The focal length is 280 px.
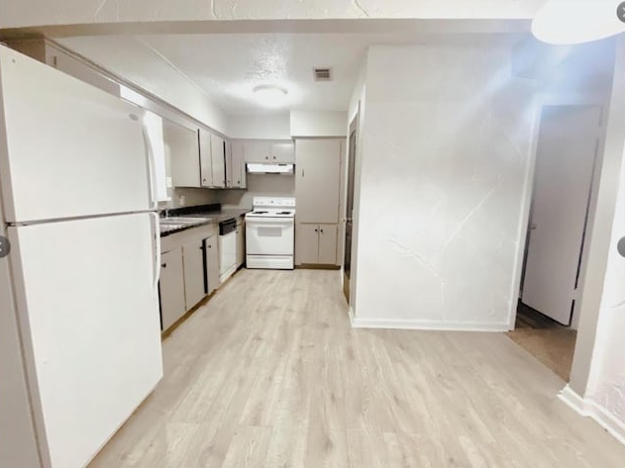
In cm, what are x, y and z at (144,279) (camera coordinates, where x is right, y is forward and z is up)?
(-94, 159, -25)

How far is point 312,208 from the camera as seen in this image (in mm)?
4574

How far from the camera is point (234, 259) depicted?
4159 millimetres

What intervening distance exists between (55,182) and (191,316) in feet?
6.88

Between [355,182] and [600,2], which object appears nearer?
[600,2]

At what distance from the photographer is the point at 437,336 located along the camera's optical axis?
2.52 meters

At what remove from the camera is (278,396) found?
175 centimetres

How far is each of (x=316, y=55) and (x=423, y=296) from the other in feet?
7.90

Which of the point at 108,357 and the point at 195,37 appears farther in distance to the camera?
the point at 195,37

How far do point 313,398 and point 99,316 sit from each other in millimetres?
1241

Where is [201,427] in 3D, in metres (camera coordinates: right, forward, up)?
(-0.59, 1.51, -1.03)

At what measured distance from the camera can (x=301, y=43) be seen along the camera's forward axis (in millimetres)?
2356

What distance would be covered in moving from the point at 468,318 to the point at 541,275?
3.69ft

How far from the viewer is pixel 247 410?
1636mm

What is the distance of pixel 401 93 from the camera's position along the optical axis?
235 centimetres

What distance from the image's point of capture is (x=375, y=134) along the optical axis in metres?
2.40

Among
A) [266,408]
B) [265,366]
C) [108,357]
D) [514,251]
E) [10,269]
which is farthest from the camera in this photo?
[514,251]

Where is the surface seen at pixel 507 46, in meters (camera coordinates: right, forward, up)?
(1.57, 2.28, 1.52)

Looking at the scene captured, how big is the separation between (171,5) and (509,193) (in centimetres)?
277

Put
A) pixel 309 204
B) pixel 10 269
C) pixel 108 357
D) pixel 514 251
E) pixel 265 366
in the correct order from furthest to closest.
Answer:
1. pixel 309 204
2. pixel 514 251
3. pixel 265 366
4. pixel 108 357
5. pixel 10 269

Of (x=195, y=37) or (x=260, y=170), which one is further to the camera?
(x=260, y=170)

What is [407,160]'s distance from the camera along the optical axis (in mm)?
2429

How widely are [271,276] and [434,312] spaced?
240 cm
